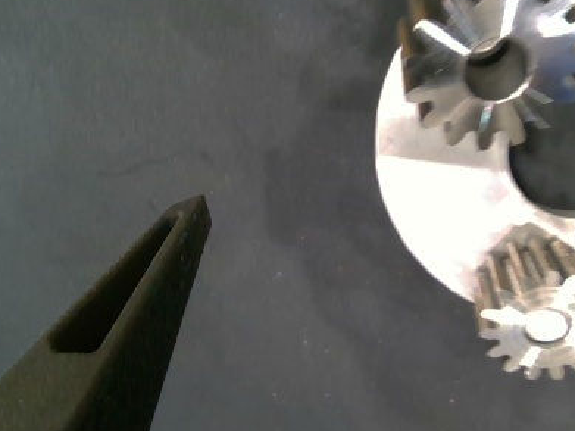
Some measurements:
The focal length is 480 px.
What's the depth of the planetary gear located at [547, 316] in this frame?
a. 140 mm
b. 235 mm
a.
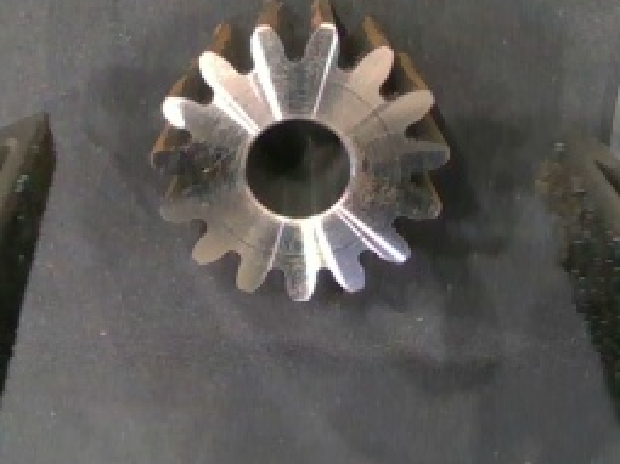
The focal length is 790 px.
What's the depth of point [224, 161] in this frame?
a. 113 mm
b. 53 mm
a.
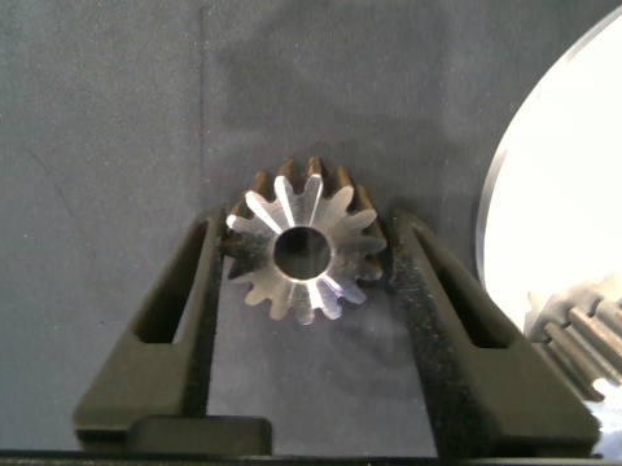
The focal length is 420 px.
What's the depth of the disc located at [570, 168] in this frame?
a. 120 mm
b. 258 mm
c. 555 mm
d. 1196 mm
a.
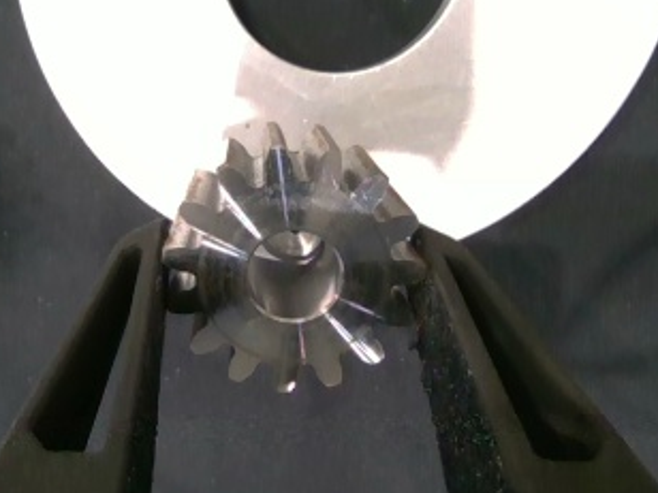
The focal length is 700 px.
What's the depth of the gear located at [291, 280] in this frame?
a. 112 mm
b. 66 mm
a.
